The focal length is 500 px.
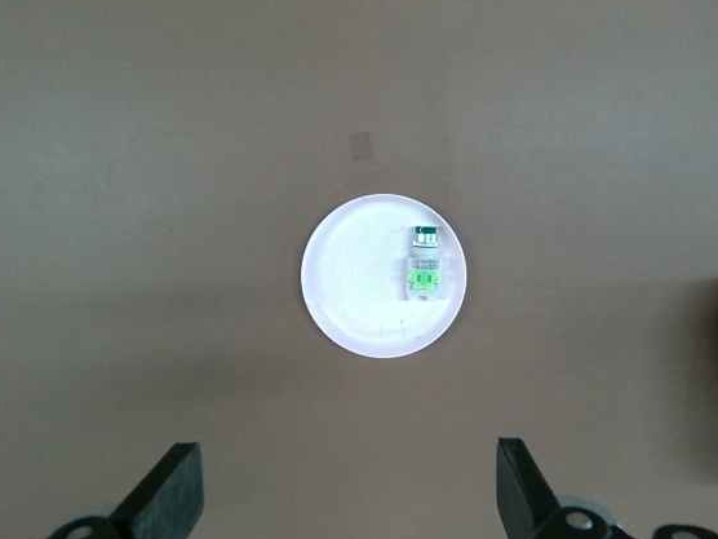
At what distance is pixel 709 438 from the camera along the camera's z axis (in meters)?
0.586

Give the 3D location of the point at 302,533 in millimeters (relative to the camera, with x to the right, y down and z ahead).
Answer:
(-69, 324, 621)

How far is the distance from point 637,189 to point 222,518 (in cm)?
62.9

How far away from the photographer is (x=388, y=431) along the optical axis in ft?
1.967

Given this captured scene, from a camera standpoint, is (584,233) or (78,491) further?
(78,491)

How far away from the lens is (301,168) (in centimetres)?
56.3

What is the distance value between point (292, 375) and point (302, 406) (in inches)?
1.57

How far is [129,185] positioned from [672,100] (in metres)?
0.617

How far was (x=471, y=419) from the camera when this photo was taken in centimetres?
59.4

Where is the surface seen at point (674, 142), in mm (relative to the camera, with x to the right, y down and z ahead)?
(357, -143, 542)

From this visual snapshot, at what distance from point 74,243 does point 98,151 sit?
0.109 m

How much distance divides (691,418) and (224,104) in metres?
0.660

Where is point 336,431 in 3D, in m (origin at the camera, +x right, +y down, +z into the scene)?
(-0.027, 0.193, 0.602)

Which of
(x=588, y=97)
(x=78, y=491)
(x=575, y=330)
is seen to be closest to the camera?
(x=588, y=97)

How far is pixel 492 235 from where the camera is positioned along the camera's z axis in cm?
56.4

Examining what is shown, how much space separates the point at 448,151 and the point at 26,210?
48.3 cm

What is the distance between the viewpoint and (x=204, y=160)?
1.857 ft

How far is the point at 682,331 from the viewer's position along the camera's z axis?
0.570 m

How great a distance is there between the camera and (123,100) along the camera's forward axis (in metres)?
0.561

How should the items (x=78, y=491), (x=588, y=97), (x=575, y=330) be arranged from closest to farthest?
(x=588, y=97) < (x=575, y=330) < (x=78, y=491)

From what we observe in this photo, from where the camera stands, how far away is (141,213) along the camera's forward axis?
1.893 ft

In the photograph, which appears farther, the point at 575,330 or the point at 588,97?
the point at 575,330

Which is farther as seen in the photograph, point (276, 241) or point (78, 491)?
point (78, 491)
